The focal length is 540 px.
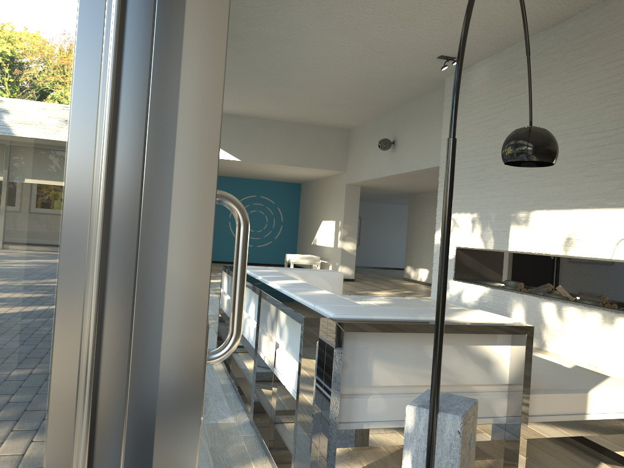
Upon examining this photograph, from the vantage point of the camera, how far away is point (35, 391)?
31 cm

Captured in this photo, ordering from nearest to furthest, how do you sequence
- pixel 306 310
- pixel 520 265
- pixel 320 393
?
pixel 320 393 < pixel 306 310 < pixel 520 265

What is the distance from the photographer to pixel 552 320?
488 cm

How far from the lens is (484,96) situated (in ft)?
20.1

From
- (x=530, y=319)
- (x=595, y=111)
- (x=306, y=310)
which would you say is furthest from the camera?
(x=530, y=319)

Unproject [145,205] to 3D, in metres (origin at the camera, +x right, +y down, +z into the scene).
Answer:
(-0.20, -0.03, 0.66)

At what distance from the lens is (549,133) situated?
2.77 meters

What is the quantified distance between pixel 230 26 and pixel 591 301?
14.6ft

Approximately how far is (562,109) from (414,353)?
12.8 ft

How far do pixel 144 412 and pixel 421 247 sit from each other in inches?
444

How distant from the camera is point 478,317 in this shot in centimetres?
204

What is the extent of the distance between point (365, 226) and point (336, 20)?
35.3ft

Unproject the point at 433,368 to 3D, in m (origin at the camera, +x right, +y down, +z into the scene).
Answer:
(0.32, 0.38, 1.43)

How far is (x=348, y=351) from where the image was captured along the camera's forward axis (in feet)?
6.13

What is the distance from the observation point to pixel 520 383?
1990mm

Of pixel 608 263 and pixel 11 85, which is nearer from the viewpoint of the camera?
pixel 11 85

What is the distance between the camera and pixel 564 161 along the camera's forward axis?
4.86 meters

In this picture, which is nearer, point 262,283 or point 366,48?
point 262,283

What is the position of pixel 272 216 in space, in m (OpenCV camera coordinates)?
(-1.03, -0.28, 13.95)

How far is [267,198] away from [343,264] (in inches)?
151

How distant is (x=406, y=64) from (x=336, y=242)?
519cm

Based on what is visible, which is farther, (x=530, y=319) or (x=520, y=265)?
(x=520, y=265)

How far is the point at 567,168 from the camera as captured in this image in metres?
4.83
